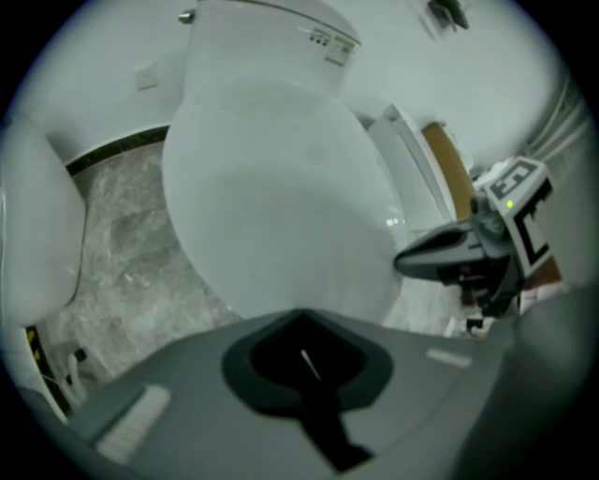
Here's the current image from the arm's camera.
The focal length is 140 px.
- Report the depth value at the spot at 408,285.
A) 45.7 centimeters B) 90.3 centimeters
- B
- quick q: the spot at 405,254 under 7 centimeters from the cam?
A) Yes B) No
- B
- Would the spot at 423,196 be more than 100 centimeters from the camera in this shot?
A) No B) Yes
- A
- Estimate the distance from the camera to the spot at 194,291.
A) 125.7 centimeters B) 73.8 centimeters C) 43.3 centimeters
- C
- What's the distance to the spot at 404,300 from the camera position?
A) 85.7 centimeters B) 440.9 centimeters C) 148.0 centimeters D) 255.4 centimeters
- A
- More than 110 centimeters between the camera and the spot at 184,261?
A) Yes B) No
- B
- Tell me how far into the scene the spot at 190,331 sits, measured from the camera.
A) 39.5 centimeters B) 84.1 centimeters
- A
